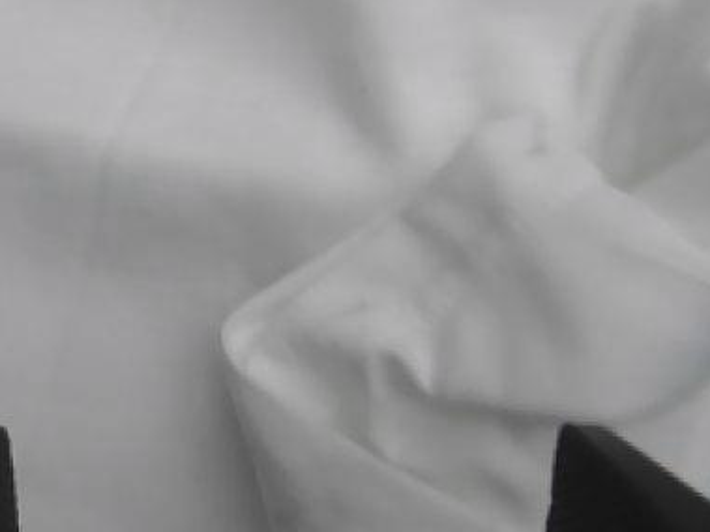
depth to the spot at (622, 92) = 0.21 meters
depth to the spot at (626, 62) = 0.21 meters
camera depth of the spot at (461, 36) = 0.21 meters
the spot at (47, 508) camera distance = 0.21 meters
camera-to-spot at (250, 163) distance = 0.21 meters
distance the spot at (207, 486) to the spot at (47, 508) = 0.04 meters
